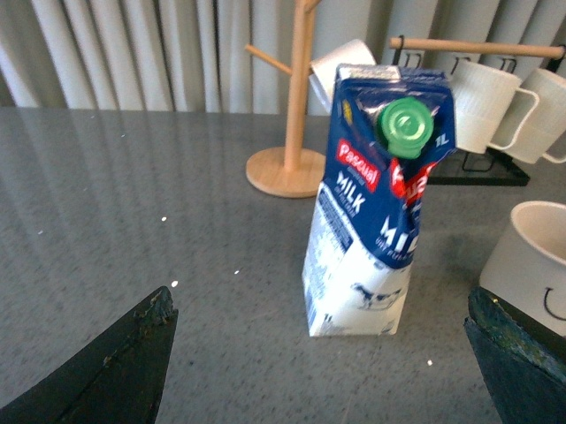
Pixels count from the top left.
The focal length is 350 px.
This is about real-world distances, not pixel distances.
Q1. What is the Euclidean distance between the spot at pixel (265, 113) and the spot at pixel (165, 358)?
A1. 0.647 m.

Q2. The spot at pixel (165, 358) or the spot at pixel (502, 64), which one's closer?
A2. The spot at pixel (165, 358).

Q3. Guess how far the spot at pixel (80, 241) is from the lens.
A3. 0.369 m.

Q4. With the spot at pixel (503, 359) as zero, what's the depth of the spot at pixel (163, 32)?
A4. 0.500 m.

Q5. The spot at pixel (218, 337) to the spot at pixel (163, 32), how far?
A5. 0.524 m.

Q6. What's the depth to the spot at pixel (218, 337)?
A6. 0.287 m.

